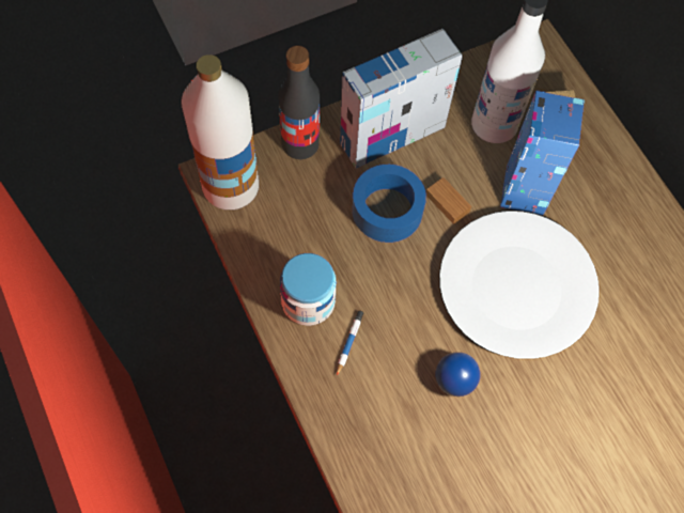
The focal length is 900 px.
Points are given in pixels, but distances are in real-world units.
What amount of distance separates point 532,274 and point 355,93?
382 millimetres

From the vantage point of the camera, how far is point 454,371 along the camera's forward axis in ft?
4.01

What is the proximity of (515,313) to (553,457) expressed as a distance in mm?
214

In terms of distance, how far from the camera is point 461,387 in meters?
1.22

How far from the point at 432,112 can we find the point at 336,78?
45.68 inches

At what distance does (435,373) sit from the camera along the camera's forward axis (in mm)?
1283

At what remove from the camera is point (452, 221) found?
137.7 cm

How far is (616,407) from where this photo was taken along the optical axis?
1270 mm

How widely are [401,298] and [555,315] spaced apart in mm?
228

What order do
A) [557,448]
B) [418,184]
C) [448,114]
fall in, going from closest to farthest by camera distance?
[557,448] → [418,184] → [448,114]

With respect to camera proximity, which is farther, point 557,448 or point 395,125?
point 395,125

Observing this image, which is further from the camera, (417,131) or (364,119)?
(417,131)

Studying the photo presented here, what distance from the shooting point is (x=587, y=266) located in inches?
52.57

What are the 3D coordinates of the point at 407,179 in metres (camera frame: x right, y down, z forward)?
(0.100, -0.117, 1.357)

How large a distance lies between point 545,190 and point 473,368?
0.29 m

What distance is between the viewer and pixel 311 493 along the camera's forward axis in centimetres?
203.7

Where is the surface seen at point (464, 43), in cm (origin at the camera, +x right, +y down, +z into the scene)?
(35.0, -61.0, 256.1)

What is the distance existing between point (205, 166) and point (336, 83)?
4.214 feet

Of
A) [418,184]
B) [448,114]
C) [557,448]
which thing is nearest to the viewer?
[557,448]

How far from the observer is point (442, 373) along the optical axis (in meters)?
1.23

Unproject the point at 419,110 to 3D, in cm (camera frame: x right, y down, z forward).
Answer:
(11.7, -22.1, 135.7)

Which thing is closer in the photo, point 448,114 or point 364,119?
point 364,119

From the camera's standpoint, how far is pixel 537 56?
126.1 centimetres
